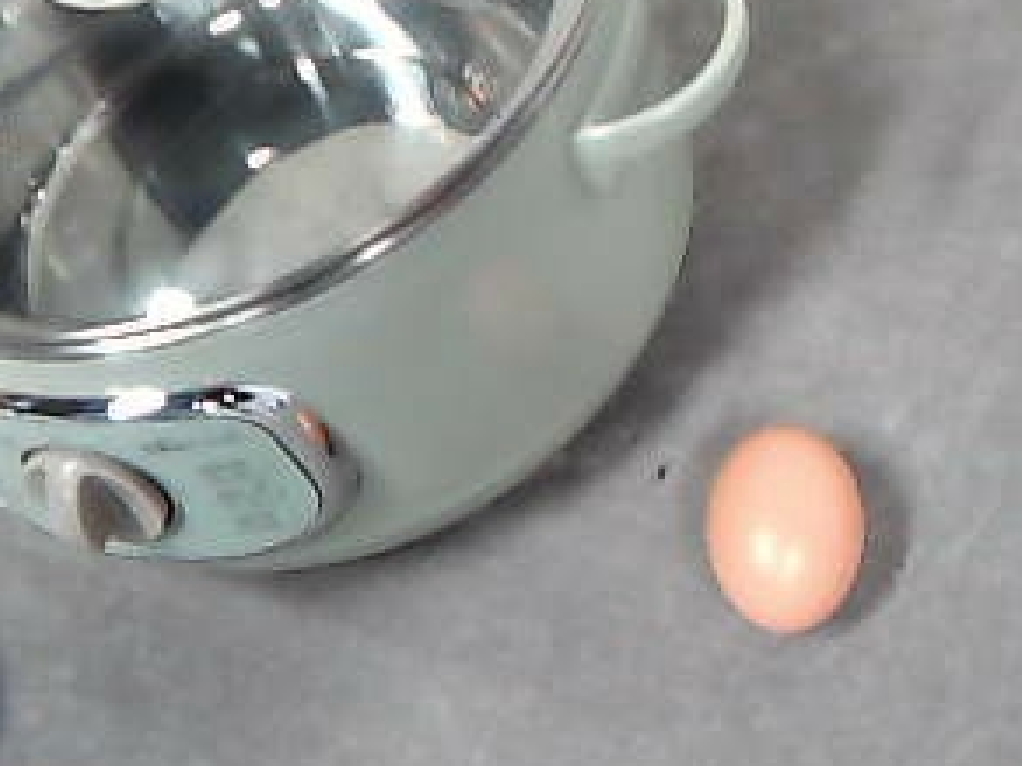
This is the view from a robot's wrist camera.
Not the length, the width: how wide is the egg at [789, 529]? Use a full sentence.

Measured across, the egg at [789, 529] comes to 44 millimeters.

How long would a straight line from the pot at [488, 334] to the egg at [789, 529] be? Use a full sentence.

The 3D distance between the pot at [488, 334] and the egg at [789, 529] comes to 94 millimeters.

